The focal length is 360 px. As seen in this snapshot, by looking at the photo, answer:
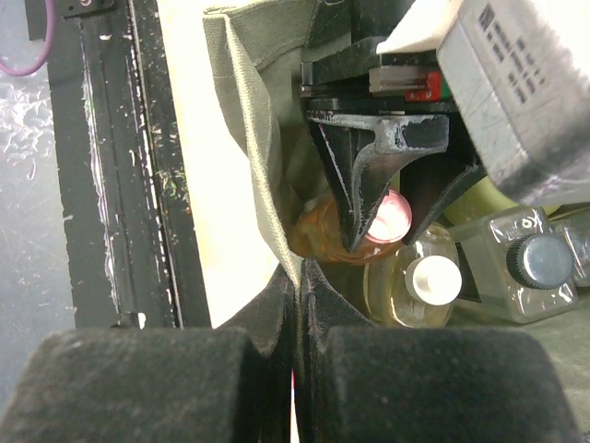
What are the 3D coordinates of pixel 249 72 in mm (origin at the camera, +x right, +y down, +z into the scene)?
(-20, -60, 141)

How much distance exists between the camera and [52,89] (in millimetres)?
442

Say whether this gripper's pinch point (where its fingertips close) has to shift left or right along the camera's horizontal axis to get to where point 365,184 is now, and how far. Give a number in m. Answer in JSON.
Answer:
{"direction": "right", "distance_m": 0.032}

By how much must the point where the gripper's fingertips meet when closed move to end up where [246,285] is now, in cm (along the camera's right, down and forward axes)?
(-6.0, 5.1, 25.8)

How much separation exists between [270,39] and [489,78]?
0.102 m

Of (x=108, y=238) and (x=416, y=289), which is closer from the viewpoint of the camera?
(x=416, y=289)

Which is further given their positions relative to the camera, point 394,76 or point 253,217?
point 253,217

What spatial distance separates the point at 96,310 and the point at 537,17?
1.497 feet

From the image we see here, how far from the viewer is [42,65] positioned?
0.446 meters

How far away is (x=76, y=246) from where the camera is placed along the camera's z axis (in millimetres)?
416

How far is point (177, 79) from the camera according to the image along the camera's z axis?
0.443 meters

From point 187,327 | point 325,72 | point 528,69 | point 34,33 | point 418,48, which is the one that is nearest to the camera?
point 528,69

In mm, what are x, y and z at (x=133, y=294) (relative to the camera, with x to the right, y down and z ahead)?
(-190, 78, 408)

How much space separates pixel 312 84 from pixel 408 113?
6.0 cm

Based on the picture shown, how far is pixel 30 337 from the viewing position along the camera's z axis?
40.6cm

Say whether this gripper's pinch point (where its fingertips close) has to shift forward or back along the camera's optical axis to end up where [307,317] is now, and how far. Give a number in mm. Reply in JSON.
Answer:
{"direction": "back", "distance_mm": 59}

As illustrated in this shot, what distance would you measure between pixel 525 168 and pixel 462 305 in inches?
10.87

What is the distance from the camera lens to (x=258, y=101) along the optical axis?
0.465 ft

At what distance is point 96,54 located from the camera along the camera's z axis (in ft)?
1.465

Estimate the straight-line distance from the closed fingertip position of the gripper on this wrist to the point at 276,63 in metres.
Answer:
0.096

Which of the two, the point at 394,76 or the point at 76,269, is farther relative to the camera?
the point at 76,269

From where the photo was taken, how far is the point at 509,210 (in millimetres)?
248

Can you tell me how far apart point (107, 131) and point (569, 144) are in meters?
0.475

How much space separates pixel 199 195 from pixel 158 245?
75mm

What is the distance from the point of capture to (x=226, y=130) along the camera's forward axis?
1.414 ft

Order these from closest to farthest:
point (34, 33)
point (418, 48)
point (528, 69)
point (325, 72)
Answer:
point (528, 69) < point (418, 48) < point (325, 72) < point (34, 33)

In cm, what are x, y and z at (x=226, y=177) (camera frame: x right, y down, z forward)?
(-8.7, -5.7, 42.4)
